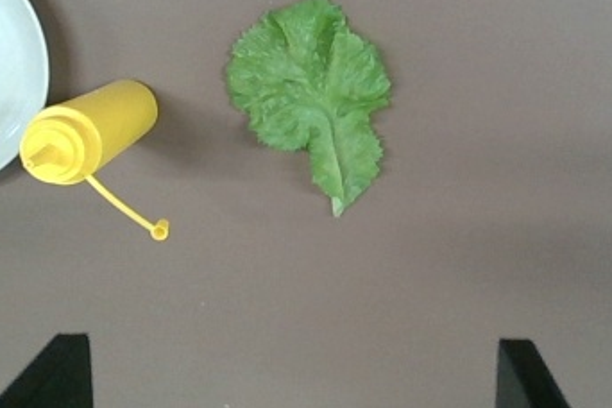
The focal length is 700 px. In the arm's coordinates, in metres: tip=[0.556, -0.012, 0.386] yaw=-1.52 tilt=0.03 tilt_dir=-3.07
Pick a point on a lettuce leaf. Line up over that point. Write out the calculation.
Lettuce leaf: pixel (308, 81)
Spot straight below the gripper: (326, 111)
Error right in the picture ≈ -0.014 m
Error up in the picture ≈ 0.023 m
Picture right, in the arm's axes = (cos(yaw), sin(yaw)) = (cos(-1.52), sin(-1.52)) = (0.051, -0.999)
Picture up, in the arm's axes = (-sin(yaw), cos(yaw)) = (0.999, 0.051)
Move = error right × picture right + error up × picture up = -0.014 × (0.051, -0.999) + 0.023 × (0.999, 0.051) = (0.022, 0.015) m
Goal = tip + move = (0.556, -0.012) + (0.022, 0.015) = (0.578, 0.003) m
Distance to move = √(0.022² + 0.015²) = 0.027 m
Lined up before moving (within 0.02 m)? 0.027 ≥ 0.02, so no
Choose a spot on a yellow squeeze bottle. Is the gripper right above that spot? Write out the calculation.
Yellow squeeze bottle: pixel (85, 131)
Spot straight below the gripper: (326, 111)
Error right in the picture ≈ -0.140 m
Error up in the picture ≈ 0.009 m (measured in the arm's xy plane; from this camera angle, the point appears below the landing spot)
Picture right, in the arm's axes = (cos(yaw), sin(yaw)) = (cos(-1.52), sin(-1.52)) = (0.051, -0.999)
Picture up, in the arm's axes = (-sin(yaw), cos(yaw)) = (0.999, 0.051)
Move = error right × picture right + error up × picture up = -0.140 × (0.051, -0.999) + 0.009 × (0.999, 0.051) = (0.002, 0.140) m
Goal = tip + move = (0.556, -0.012) + (0.002, 0.140) = (0.558, 0.128) m
Distance to move = √(0.002² + 0.140²) = 0.140 m
Lined up (within 0.02 m)? 0.140 ≥ 0.02, so no
